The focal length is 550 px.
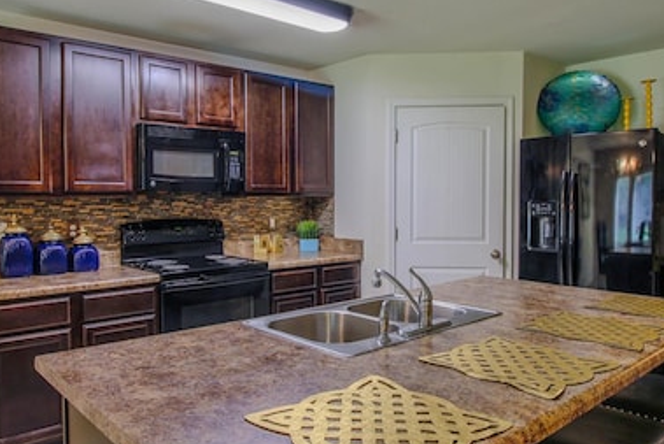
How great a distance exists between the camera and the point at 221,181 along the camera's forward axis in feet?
11.7

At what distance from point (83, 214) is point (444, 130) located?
2.49 metres

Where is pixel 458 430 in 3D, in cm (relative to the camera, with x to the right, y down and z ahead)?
(23, 39, 102)

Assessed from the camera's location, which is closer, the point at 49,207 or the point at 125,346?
the point at 125,346

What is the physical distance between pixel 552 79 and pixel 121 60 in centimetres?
306

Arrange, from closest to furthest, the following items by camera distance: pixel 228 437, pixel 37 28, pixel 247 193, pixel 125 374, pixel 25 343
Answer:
pixel 228 437, pixel 125 374, pixel 25 343, pixel 37 28, pixel 247 193

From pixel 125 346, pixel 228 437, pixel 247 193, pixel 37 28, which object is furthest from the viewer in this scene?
pixel 247 193

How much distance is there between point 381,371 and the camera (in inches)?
54.5

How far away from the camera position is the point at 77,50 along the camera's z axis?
299 cm

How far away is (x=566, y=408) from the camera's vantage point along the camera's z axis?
3.85 ft

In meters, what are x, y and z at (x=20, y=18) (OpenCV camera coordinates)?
(-1.75, -1.14, 3.07)

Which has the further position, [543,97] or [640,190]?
[543,97]

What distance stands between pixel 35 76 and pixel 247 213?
173 cm

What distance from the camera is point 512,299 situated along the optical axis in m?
2.30

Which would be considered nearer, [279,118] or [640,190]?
[640,190]

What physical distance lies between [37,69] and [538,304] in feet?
8.79

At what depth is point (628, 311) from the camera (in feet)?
6.76

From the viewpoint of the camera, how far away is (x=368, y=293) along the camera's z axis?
4.13 meters

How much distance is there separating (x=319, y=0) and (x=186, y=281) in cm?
167

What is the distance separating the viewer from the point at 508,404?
3.83 feet

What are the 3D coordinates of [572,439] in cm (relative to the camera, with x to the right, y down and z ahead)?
(71, 64, 163)

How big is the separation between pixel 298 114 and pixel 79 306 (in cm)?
203

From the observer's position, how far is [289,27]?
11.0 ft
